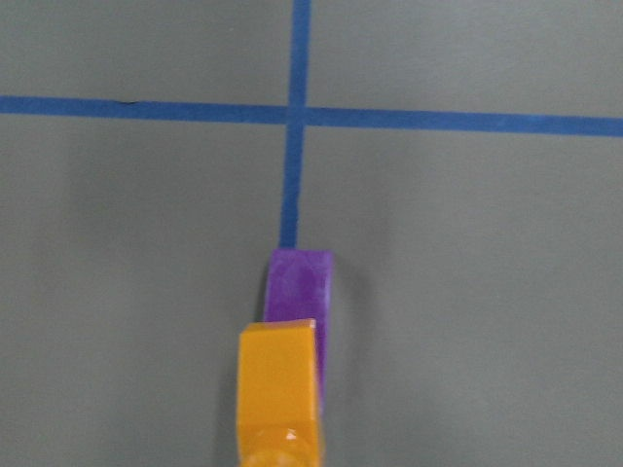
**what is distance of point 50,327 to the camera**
252 mm

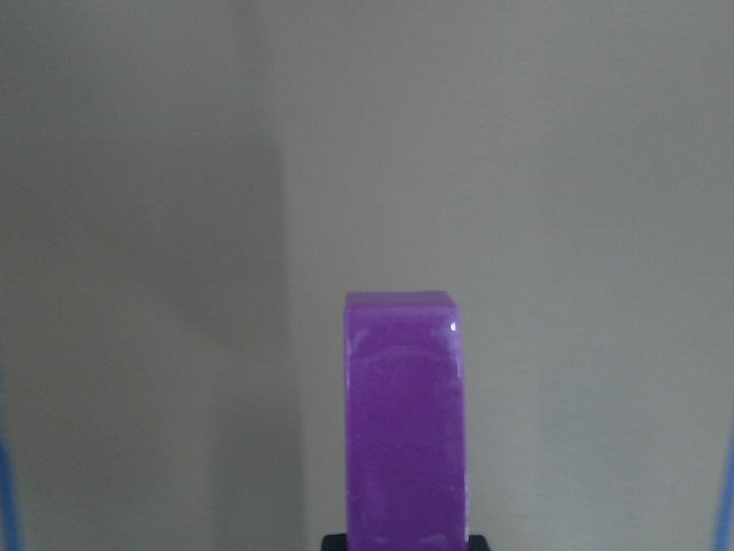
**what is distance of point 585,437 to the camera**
283 mm

